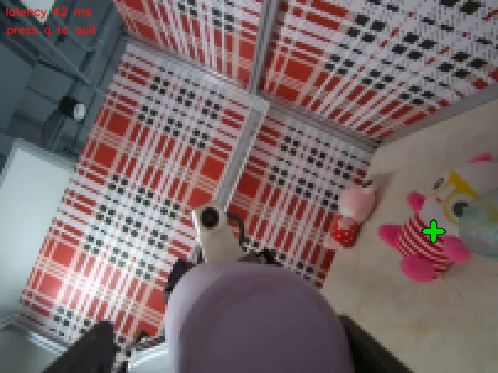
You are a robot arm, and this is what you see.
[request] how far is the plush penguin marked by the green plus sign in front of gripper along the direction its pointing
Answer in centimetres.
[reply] 24.8 centimeters.
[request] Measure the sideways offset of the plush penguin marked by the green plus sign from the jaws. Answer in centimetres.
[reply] Roughly 32.9 centimeters to the right.
